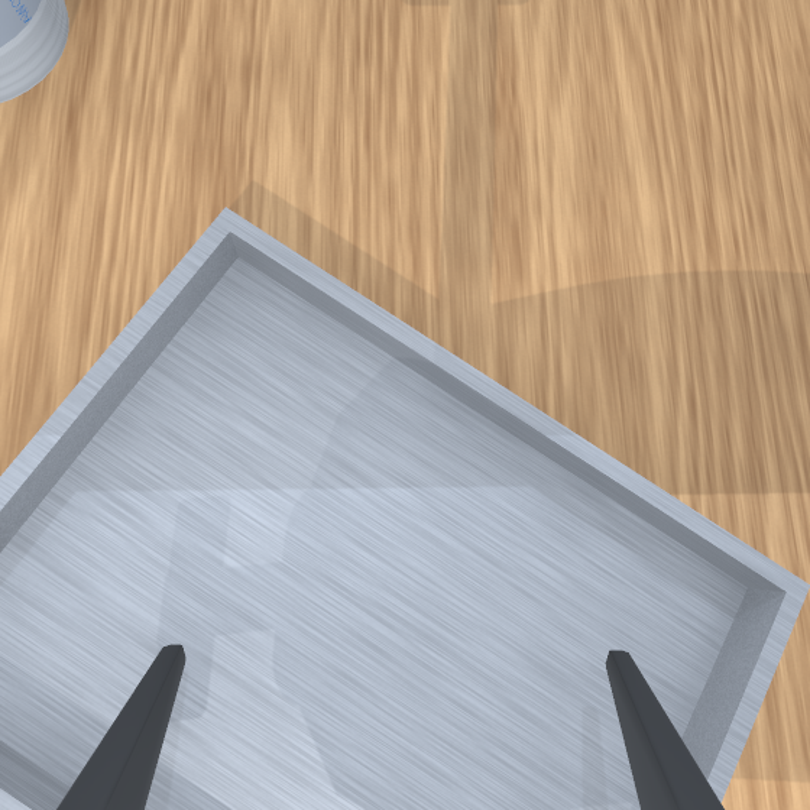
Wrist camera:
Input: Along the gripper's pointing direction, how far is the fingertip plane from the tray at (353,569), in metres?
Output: 0.020 metres in the pointing direction.
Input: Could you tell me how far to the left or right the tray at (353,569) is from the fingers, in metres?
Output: Best guess: 0.011 metres to the left.
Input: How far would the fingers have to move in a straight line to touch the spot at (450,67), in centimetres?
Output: It's 17.0 centimetres.
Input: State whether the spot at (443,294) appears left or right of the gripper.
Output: My answer: right.
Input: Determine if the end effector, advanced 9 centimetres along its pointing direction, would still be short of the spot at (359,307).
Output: nope
